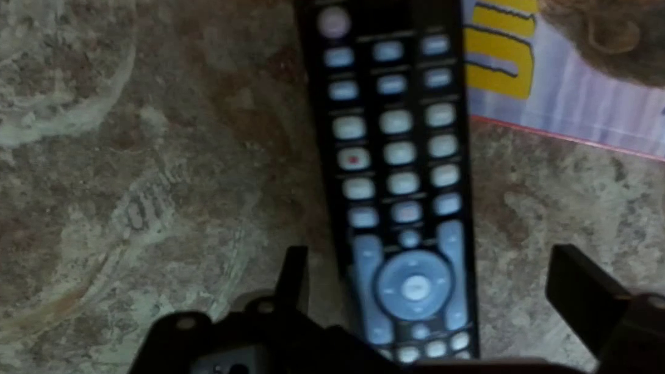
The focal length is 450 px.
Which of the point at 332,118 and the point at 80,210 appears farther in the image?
the point at 80,210

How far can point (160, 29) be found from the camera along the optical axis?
0.151 metres

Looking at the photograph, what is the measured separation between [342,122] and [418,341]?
77mm

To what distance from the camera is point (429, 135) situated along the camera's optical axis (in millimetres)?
132

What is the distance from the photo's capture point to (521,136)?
16.1 cm

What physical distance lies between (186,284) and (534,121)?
0.476ft

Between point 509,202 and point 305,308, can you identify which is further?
point 509,202

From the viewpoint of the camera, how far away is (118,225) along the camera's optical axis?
0.566ft

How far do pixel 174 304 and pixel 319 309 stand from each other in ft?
0.193

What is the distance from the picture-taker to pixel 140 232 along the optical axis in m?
0.173

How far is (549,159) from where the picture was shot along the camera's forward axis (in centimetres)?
16.4

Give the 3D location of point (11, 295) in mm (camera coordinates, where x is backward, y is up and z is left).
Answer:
(-181, -43, 128)

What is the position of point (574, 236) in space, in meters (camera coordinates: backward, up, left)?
(-0.174, -0.020, -0.096)

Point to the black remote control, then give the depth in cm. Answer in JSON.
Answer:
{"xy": [397, 138], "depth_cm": 13.2}

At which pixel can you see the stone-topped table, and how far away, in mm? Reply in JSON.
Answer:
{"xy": [156, 212], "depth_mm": 171}

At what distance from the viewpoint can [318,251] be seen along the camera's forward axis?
0.576ft

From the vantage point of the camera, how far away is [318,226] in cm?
17.2

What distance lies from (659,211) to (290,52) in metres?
0.154
